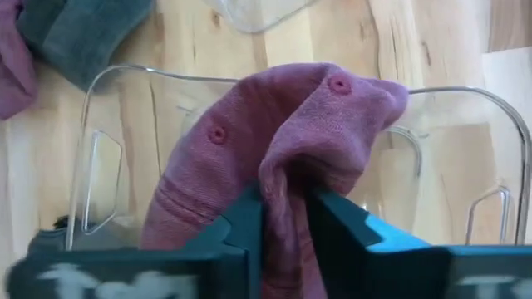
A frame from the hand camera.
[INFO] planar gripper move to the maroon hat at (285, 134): left: 3mm, up: 27mm
